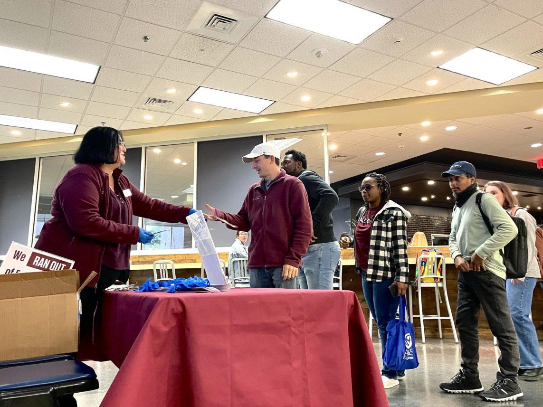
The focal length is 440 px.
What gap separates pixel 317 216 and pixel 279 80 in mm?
3328

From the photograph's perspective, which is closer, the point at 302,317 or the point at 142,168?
the point at 302,317

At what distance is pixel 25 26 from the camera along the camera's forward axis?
14.6 ft

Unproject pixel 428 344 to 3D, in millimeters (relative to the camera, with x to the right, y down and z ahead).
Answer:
(1706, 1526, 4732)

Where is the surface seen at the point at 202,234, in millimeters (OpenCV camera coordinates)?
(-237, 108, 1505)

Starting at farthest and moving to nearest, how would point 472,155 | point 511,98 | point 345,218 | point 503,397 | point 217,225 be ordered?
point 345,218, point 472,155, point 217,225, point 511,98, point 503,397

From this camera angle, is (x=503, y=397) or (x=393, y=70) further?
(x=393, y=70)

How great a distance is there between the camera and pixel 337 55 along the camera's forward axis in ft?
16.8

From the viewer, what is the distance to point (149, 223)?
27.3ft

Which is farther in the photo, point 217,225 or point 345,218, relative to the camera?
point 345,218

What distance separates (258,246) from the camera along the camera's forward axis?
7.61ft

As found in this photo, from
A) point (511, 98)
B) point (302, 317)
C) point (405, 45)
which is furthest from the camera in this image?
point (511, 98)

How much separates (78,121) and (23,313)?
6239 mm

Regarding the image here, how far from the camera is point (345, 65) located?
536 centimetres

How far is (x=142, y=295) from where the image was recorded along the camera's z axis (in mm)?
1245

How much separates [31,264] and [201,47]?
393cm

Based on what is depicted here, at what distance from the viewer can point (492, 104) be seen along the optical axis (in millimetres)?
6507

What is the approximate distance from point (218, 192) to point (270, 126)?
4.95ft

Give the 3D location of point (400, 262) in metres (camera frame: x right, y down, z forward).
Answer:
(0.82, 0.37, 2.77)

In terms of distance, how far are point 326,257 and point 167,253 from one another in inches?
209

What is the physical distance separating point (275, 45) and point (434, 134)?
4.38 metres

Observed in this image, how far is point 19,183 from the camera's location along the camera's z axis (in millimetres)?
8550

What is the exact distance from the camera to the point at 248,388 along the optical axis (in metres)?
1.12
